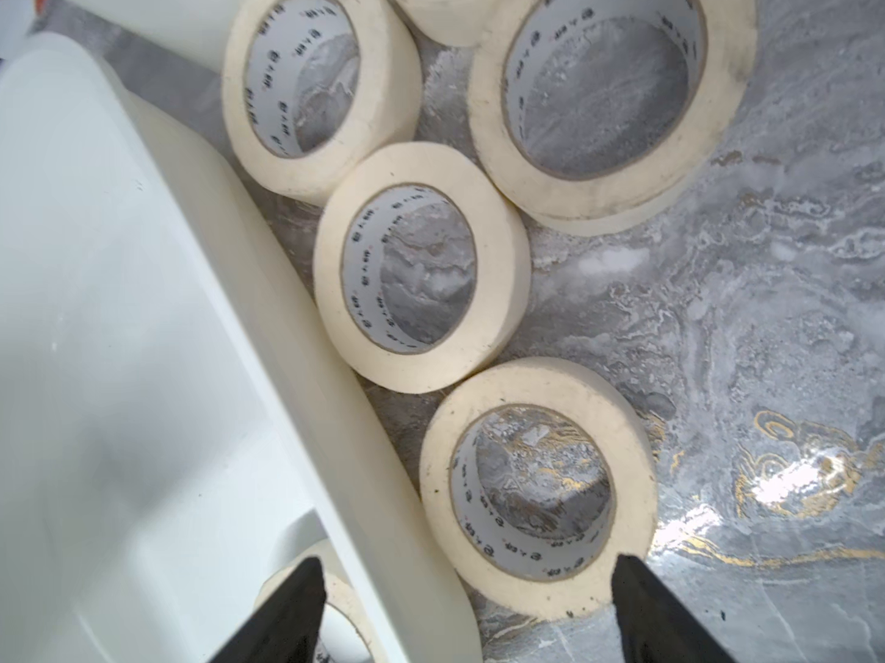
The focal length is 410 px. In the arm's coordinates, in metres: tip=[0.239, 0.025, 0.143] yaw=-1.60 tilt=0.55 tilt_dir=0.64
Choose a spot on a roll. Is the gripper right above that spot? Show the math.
Roll: at (538, 576)
Spot straight below the gripper: (564, 438)
Gap right in the image ≈ -0.006 m
Gap up in the image ≈ -0.057 m
Image right, in the arm's axes = (cos(yaw), sin(yaw)) = (cos(-1.60), sin(-1.60)) = (-0.029, -1.000)
Image up, in the arm's axes = (-sin(yaw), cos(yaw)) = (1.000, -0.029)
Move = gap right * image right + gap up * image up = -0.006 * (-0.029, -1.000) + (-0.057) * (1.000, -0.029) = (-0.057, 0.008) m
Target = tip + move = (0.239, 0.025) + (-0.057, 0.008) = (0.182, 0.033) m
Distance to move = sqrt((-0.057)^2 + 0.008^2) = 0.058 m
Lined up (within 0.02 m)? 0.058 >= 0.02, so no
